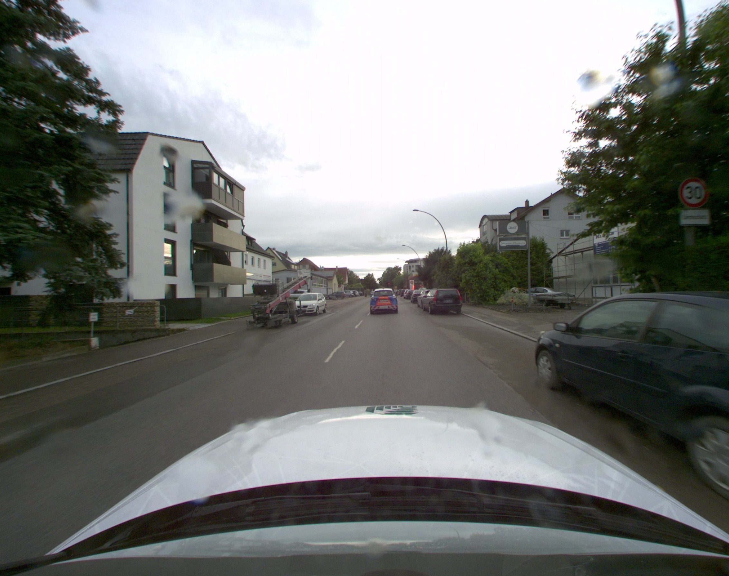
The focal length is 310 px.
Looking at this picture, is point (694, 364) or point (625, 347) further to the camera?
point (625, 347)

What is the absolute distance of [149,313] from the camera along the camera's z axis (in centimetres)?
1412

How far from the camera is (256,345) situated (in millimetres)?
9641

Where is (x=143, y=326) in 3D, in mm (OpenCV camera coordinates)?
(-9194, 1600, 13868)

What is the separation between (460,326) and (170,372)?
30.0ft

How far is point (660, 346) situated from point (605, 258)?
5.38 meters

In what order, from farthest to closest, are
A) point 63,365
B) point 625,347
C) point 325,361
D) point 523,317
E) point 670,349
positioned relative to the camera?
point 523,317 > point 63,365 > point 325,361 > point 625,347 > point 670,349

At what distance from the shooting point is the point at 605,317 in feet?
11.1

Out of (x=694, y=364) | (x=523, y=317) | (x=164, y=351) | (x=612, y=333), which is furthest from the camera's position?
(x=523, y=317)

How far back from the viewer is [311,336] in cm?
1057

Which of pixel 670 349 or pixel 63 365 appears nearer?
pixel 670 349

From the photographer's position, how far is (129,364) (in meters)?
7.91

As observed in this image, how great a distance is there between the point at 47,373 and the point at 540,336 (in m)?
9.65

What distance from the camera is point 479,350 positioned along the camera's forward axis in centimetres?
716

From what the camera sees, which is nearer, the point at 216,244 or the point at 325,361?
the point at 325,361

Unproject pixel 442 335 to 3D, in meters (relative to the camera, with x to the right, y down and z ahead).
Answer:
(2.44, 1.43, 9.50)

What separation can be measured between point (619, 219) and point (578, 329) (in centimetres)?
482

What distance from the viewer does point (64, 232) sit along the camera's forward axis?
11355 mm

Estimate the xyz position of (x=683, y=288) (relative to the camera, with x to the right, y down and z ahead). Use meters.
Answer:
(3.05, 0.01, 2.75)

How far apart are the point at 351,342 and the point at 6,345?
29.8ft

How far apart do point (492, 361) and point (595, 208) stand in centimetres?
401

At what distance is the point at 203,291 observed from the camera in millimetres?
24329

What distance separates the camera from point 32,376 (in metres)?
6.87
